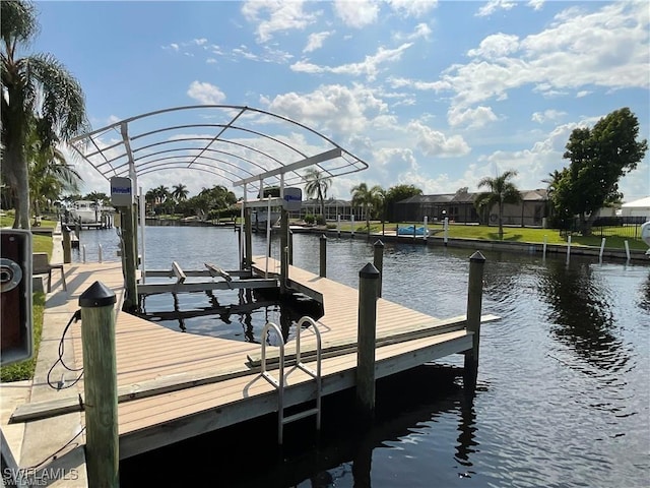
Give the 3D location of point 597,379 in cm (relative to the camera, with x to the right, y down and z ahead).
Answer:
(500, 249, 783)

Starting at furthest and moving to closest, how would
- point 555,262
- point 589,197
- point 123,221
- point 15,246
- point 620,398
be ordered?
point 589,197
point 555,262
point 123,221
point 620,398
point 15,246

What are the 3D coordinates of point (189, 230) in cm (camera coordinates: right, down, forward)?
(-1945, -197, 6122)

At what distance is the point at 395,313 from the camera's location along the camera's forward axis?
888cm

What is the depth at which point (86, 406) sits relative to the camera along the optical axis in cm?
347

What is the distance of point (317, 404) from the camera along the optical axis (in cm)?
540

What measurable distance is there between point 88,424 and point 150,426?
2.26 ft

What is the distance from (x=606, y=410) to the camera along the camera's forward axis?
666cm

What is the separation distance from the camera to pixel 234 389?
495cm

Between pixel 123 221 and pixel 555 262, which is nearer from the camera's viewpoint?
pixel 123 221

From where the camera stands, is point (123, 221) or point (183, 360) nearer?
point (183, 360)

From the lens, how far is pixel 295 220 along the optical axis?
74.3 m

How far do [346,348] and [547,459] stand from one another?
9.58 feet

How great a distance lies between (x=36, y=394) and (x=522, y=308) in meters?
12.8

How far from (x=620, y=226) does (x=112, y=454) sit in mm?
45519

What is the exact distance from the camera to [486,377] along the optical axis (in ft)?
25.7

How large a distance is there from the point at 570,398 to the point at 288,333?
6.03 m

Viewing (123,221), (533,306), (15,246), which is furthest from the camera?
(533,306)

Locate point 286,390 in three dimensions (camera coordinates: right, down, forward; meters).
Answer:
(-0.46, 1.76, 5.13)

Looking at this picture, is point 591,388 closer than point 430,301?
Yes

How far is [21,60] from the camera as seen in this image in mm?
10727

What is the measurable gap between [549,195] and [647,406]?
149 ft

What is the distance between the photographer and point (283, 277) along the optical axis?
13.1m
